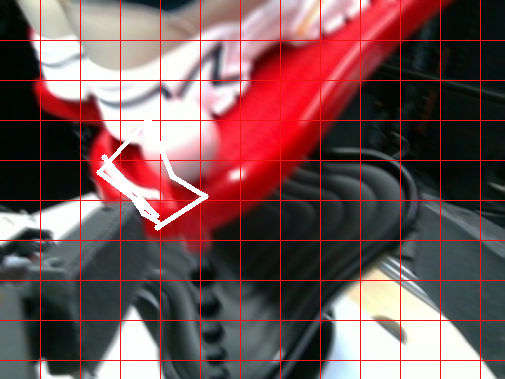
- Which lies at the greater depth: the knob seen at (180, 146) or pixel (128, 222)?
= knob seen at (180, 146)
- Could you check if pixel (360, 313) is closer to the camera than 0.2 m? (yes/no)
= No
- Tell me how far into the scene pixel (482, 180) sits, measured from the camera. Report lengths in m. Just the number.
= 1.366
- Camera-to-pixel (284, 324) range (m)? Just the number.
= 0.295
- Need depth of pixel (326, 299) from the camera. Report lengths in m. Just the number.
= 0.287
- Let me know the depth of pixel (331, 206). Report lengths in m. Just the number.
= 0.334
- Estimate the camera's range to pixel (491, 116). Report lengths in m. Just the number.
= 1.329
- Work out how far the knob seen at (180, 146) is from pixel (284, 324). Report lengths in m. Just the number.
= 0.218
